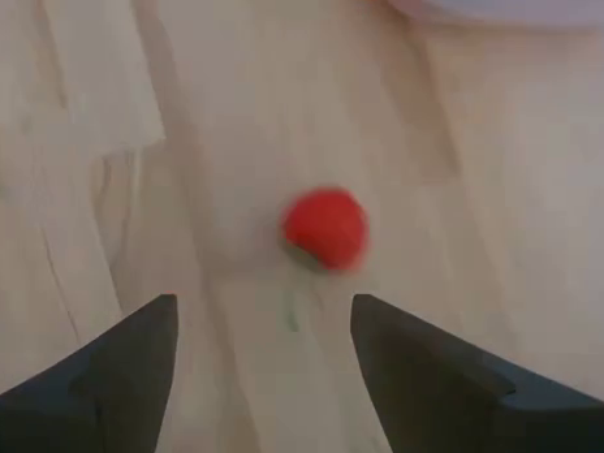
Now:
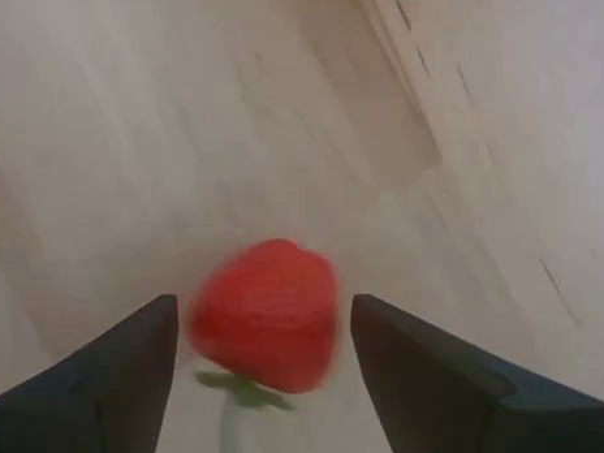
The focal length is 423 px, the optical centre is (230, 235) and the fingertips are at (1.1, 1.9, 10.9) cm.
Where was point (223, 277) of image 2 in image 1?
[308, 202]
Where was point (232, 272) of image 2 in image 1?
[313, 202]
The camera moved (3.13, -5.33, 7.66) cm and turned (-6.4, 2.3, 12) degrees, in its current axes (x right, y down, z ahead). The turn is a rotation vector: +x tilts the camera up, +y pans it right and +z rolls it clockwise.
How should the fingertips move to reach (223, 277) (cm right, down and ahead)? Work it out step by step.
Match in image 1: (308, 202)
Lens distortion: small
Without the rotation = (308, 202) rotated by (6.4, -2.3, -12) degrees = (278, 141)
Parallax in y = 141 − 277 = -136 px
Pixels from centre = 141 − 235 = -94 px
Depth = (focal length × move down − pixels from centre × move ahead) / parallax = (423 × (-5.33) − (-94) × 7.66) / (-136) = (-2254.59 − (-720.04)) / (-136) = -1534.55 / (-136) = 11.3 cm
Right of the camera = (x − centre x) × depth / focal length = (223 − 230) × 11.3 / 423 = -0.2 cm
Down from the camera = (y − centre y) × depth / focal length = (277 − 235) × 11.3 / 423 = 1.1 cm
Offset = (right, down, depth) − fingertips = (-0.2, 1.1, 11.3) − (1.1, 1.9, 10.9) = (-1.3, -0.8, 0.4) cm
Between the fingers? maybe
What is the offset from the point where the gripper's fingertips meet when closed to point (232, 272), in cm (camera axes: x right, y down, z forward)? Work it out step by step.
Match in image 1: (313, 202)
Lens distortion: small
Without the rotation = (313, 202) rotated by (6.4, -2.3, -12) degrees = (283, 140)
Parallax in y = 140 − 272 = -132 px
Pixels from centre = 140 − 235 = -95 px
Depth = (focal length × move down − pixels from centre × move ahead) / parallax = (423 × (-5.33) − (-95) × 7.66) / (-132) = (-2254.59 − (-727.7)) / (-132) = -1526.89 / (-132) = 11.6 cm
Right of the camera = (x − centre x) × depth / focal length = (232 − 230) × 11.6 / 423 = 0.1 cm
Down from the camera = (y − centre y) × depth / focal length = (272 − 235) × 11.6 / 423 = 1.0 cm
Offset = (right, down, depth) − fingertips = (0.1, 1.0, 11.6) − (1.1, 1.9, 10.9) = (-1.0, -0.9, 0.7) cm
Between the fingers? maybe
